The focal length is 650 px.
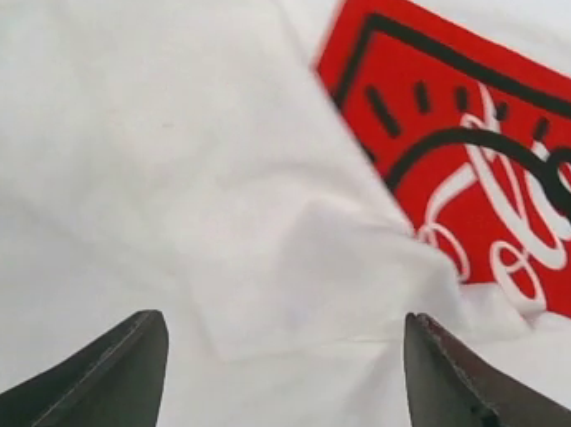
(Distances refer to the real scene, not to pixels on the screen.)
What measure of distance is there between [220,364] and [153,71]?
122 millimetres

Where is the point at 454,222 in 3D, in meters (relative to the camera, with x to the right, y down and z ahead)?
(0.073, 0.004, 0.277)

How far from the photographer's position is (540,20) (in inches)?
10.95

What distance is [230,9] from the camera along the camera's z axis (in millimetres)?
263

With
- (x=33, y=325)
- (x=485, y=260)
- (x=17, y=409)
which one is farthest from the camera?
(x=485, y=260)

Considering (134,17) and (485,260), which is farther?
(485,260)

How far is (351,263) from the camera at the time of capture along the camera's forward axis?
0.272 metres

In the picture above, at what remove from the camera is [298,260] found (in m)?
0.270

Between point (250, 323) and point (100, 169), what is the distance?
87mm

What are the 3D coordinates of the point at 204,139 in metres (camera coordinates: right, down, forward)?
(-0.032, -0.030, 0.263)

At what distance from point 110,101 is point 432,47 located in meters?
0.135

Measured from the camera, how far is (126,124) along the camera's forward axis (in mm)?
260

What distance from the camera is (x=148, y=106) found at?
26.1cm

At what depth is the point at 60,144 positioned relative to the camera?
257mm

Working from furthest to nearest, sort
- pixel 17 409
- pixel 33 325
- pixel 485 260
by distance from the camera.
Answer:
pixel 485 260
pixel 33 325
pixel 17 409

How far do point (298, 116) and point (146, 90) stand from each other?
0.062 meters

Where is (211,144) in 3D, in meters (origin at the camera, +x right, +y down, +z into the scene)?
(-0.030, -0.028, 0.264)

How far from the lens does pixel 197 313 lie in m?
0.266

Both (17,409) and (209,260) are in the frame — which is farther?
(209,260)

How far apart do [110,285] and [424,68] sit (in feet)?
0.519

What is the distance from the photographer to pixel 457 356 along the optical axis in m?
0.112

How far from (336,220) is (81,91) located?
0.114 m

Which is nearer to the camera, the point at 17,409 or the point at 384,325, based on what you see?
the point at 17,409
